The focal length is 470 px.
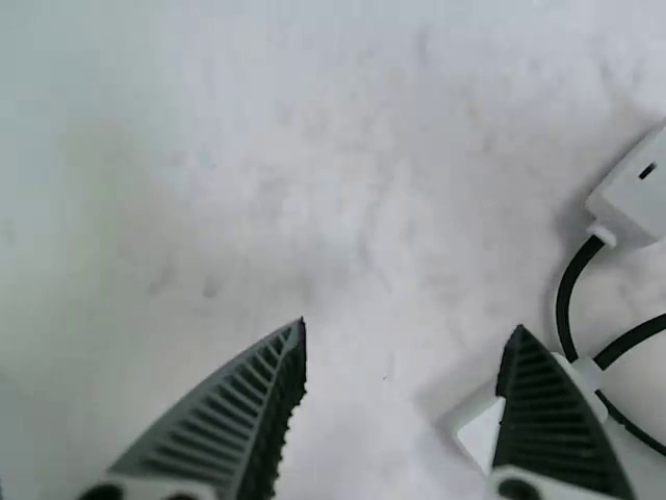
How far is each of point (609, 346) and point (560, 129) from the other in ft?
0.257

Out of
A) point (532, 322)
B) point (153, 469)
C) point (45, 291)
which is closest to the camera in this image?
point (153, 469)

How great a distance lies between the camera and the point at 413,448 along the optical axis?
0.573 feet

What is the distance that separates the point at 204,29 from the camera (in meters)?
0.193

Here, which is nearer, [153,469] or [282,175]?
[153,469]

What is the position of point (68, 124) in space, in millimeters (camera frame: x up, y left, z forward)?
(51, 108, 202)

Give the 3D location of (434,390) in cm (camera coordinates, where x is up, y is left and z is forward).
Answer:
(-5.4, -4.1, 17.4)

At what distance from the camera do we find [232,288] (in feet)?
0.615

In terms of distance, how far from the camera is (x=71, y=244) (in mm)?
199

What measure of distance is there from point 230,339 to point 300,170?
0.072 meters

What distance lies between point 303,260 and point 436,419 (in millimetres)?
76

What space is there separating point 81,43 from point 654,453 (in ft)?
0.895

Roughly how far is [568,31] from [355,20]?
0.255ft

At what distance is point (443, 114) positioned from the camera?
177 mm

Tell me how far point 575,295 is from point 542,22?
99 mm

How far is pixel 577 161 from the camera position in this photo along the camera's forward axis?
17.0cm

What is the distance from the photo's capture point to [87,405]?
19.6cm

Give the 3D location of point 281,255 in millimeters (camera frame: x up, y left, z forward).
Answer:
(-4, 16, 185)

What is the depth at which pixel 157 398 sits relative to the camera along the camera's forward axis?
7.51 inches

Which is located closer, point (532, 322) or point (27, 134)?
point (532, 322)

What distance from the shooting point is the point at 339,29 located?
18.5 cm

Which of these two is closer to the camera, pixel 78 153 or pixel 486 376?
pixel 486 376

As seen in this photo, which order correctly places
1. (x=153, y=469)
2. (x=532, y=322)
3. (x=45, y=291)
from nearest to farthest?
(x=153, y=469)
(x=532, y=322)
(x=45, y=291)
